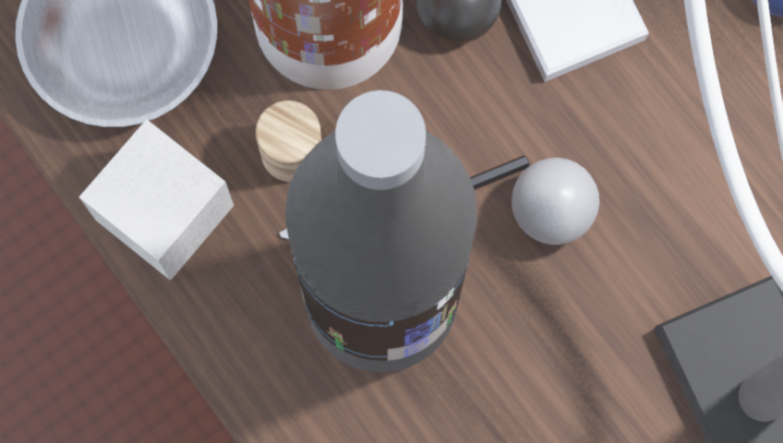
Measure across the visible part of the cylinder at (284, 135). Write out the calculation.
True size ≈ 3.5 cm
Edge pixels: (264, 163), (306, 106)
Apparent size = √((306 - 264)² + (163 - 106)²) = 71 px
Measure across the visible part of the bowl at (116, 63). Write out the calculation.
True size ≈ 9.4 cm
Edge pixels: (20, 63), (209, 63)
Apparent size = 209 - 20 = 189 px
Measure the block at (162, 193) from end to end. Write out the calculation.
True size ≈ 5.4 cm
Edge pixels: (123, 241), (193, 157)
Apparent size = √((193 - 123)² + (241 - 157)²) = 109 px
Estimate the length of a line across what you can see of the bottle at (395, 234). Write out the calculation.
True size ≈ 7.4 cm
Edge pixels: (285, 210), (470, 251)
Apparent size = √((470 - 285)² + (251 - 210)²) = 189 px
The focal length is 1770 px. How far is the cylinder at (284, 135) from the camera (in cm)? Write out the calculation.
Depth = focal length · true size / apparent size = 1770 · 3.5 / 71 = 87.3 cm
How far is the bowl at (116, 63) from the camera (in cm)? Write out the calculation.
Depth = focal length · true size / apparent size = 1770 · 9.4 / 189 = 88.0 cm
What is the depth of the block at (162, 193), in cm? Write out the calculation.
Depth = focal length · true size / apparent size = 1770 · 5.4 / 109 = 87.7 cm
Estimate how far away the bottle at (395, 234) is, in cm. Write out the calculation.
Depth = focal length · true size / apparent size = 1770 · 7.4 / 189 = 69.3 cm
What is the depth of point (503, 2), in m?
0.914
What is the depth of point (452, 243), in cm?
68.1
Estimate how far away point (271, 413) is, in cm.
86.7
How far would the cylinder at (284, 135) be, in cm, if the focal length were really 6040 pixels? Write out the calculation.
Depth = focal length · true size / apparent size = 6040 · 3.5 / 71 = 297.7 cm
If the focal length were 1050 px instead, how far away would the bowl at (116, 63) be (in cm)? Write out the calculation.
Depth = focal length · true size / apparent size = 1050 · 9.4 / 189 = 52.2 cm
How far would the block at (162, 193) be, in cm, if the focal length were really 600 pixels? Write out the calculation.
Depth = focal length · true size / apparent size = 600 · 5.4 / 109 = 29.7 cm
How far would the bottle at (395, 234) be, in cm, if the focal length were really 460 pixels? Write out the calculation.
Depth = focal length · true size / apparent size = 460 · 7.4 / 189 = 18.0 cm
